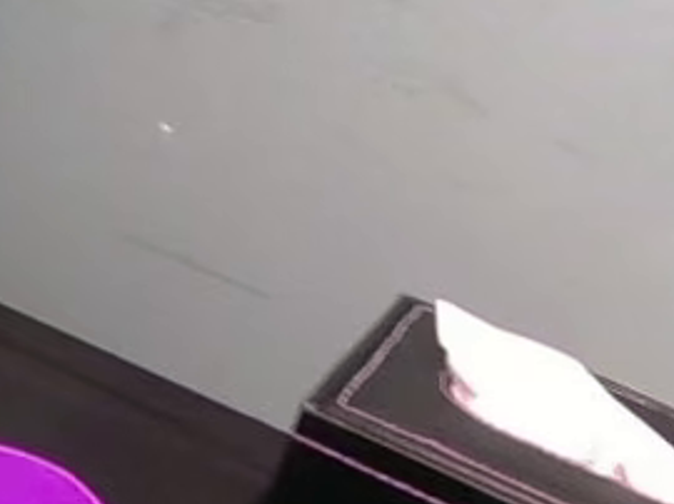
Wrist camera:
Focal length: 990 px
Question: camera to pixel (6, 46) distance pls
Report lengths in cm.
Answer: 73.9cm

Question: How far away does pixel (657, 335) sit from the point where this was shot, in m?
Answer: 0.651m

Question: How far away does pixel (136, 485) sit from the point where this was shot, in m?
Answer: 0.378m

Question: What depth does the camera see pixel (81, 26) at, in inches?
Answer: 28.3in

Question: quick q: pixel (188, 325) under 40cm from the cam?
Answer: no

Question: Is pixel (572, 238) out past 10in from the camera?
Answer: yes

